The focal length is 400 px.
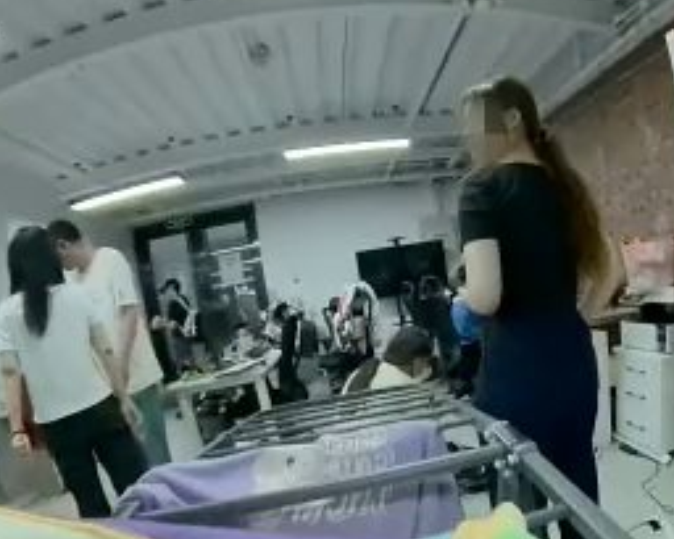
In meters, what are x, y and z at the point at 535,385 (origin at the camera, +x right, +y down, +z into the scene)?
(0.444, 0.253, 0.792)

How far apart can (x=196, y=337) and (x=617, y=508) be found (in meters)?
2.76

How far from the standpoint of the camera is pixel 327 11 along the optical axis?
7.173ft

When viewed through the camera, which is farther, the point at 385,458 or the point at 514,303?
the point at 514,303

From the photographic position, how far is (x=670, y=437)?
4.607 feet

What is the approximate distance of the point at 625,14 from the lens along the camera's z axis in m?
1.95

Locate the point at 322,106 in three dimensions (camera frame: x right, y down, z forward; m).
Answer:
(-0.175, -1.530, 3.852)

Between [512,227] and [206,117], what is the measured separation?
3.51 meters

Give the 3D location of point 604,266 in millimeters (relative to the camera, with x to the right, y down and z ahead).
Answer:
(630, -33, 823)

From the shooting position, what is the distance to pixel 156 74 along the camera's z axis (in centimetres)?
290.3

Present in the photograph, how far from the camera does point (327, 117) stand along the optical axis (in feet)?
13.39

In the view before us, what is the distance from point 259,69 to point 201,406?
2.71m

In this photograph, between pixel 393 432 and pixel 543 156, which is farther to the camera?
pixel 543 156

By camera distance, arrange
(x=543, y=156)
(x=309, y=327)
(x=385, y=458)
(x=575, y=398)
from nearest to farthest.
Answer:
(x=385, y=458)
(x=575, y=398)
(x=543, y=156)
(x=309, y=327)

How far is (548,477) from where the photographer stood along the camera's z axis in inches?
10.82

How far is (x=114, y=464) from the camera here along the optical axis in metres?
1.51

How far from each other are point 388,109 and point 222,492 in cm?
408.4

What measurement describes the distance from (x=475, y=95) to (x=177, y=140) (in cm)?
371.2

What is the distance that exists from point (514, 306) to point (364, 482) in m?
0.63

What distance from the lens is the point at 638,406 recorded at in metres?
1.60

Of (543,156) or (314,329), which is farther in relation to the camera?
(314,329)

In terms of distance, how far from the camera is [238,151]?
4.19m

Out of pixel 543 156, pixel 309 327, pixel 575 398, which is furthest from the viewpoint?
pixel 309 327
